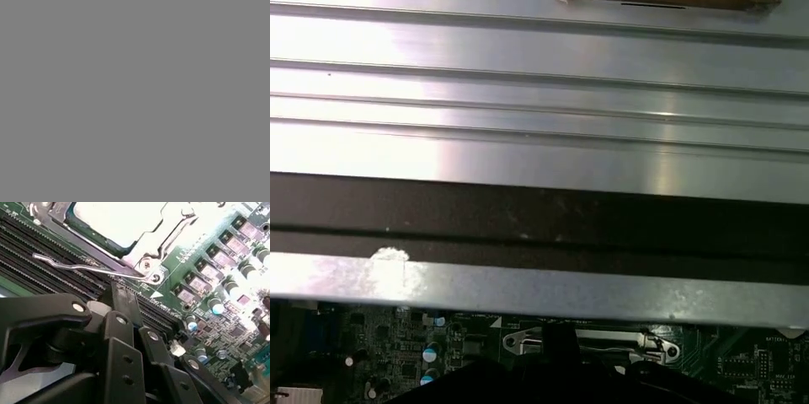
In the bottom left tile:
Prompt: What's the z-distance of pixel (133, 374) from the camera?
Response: About 88mm.

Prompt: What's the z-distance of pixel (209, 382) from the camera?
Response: About 118mm.

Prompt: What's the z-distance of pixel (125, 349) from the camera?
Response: About 99mm.

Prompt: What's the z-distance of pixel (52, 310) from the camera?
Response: About 102mm.

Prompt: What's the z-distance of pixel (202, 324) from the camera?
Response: About 212mm.

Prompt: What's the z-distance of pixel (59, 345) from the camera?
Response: About 107mm.

